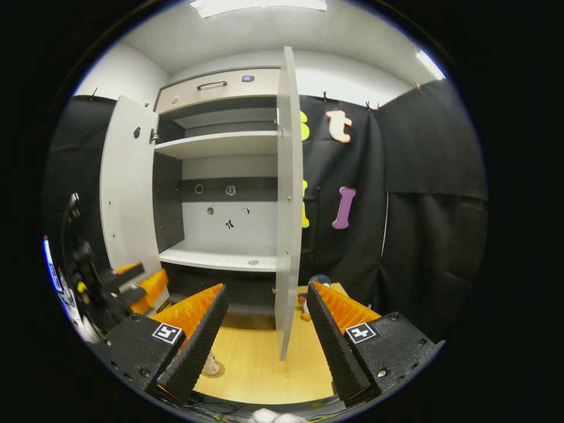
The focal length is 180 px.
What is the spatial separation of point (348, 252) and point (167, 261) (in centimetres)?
109.2

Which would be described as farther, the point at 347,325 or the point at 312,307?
the point at 312,307

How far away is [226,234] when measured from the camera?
78.6 centimetres

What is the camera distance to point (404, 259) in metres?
0.92

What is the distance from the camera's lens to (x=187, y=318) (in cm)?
7.9

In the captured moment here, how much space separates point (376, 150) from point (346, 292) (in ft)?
4.04

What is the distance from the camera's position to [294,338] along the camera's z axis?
50.1 cm

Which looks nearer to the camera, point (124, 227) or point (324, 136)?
point (124, 227)

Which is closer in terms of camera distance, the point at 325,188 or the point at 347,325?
the point at 347,325

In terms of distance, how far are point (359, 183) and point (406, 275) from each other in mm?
784

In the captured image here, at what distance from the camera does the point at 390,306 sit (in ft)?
3.03

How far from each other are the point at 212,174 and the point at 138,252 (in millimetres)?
498

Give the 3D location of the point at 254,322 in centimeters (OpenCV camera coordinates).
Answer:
(-10.2, 51.2, 58.1)

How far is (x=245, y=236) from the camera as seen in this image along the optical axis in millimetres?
793

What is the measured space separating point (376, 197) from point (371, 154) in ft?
1.14

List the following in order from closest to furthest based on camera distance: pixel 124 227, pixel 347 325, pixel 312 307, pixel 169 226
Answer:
1. pixel 347 325
2. pixel 312 307
3. pixel 124 227
4. pixel 169 226

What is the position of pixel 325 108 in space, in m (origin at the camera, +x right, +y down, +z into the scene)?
(0.320, -0.812, 0.979)

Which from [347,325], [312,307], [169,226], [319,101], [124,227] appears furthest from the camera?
[319,101]

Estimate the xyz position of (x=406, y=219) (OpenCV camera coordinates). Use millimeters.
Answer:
(826, 34, 935)

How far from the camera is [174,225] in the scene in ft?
2.22

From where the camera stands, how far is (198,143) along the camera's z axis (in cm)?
49.2

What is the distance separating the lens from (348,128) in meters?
1.02

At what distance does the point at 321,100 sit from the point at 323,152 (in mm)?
483
